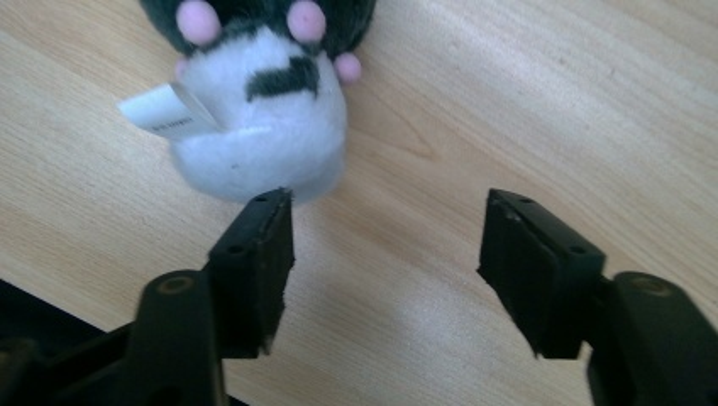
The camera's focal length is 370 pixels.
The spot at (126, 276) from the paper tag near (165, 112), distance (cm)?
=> I get 10.3 centimetres.
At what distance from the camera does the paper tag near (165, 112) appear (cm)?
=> The paper tag near (165, 112) sits about 8.2 centimetres away.
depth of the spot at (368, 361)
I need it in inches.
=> It's about 6.3 inches away.
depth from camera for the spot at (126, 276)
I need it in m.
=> I'd estimate 0.153 metres.
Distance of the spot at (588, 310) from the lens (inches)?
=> It's about 2.9 inches away.
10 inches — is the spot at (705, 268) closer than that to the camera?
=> yep
